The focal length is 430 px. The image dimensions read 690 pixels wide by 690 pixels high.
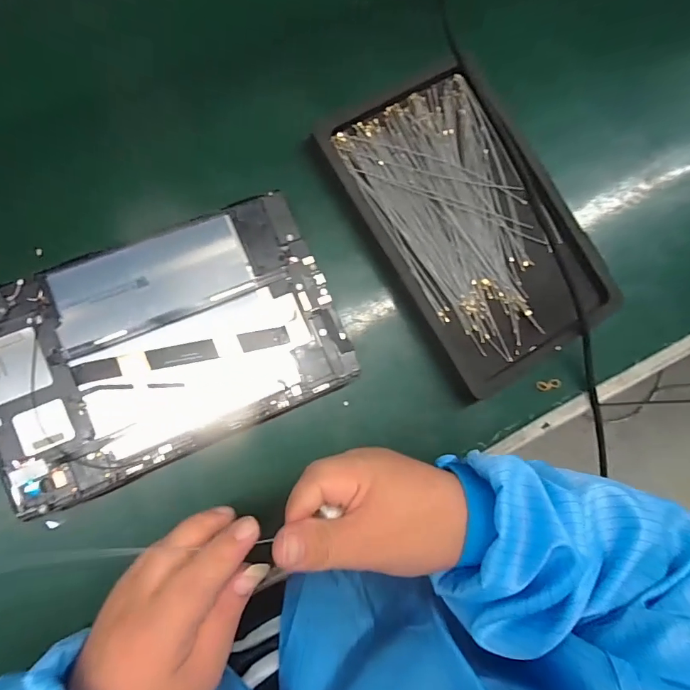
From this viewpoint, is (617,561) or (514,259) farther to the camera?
(514,259)

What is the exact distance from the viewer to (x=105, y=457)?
0.889ft

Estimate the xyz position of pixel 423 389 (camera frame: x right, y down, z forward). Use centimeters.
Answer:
(6.0, 3.5, 33.8)

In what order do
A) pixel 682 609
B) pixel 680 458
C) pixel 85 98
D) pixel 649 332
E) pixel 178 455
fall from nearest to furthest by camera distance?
pixel 682 609
pixel 178 455
pixel 85 98
pixel 649 332
pixel 680 458

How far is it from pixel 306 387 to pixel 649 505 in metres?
0.21

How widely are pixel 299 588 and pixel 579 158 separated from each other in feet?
1.37

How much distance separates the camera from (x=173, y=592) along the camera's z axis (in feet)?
0.61

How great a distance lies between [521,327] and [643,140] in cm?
21.5

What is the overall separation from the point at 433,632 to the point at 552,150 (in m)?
0.39

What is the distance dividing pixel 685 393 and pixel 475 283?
1.17 m

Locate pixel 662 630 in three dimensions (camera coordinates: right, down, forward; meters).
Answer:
(0.150, 0.136, 0.210)

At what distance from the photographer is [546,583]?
0.670 ft

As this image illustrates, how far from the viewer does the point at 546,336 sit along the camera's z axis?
35.5cm

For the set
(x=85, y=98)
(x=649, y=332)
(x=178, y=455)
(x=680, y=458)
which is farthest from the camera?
(x=680, y=458)

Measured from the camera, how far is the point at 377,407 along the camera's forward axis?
33.4cm

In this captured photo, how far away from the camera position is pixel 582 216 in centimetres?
38.0

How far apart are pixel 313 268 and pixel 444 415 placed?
15.2cm

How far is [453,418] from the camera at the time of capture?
345 mm

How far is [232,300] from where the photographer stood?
0.993 feet

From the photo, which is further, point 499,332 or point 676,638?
point 499,332

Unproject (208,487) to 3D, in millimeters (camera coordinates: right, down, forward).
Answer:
(-101, 106, 311)

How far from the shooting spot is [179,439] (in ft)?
0.93
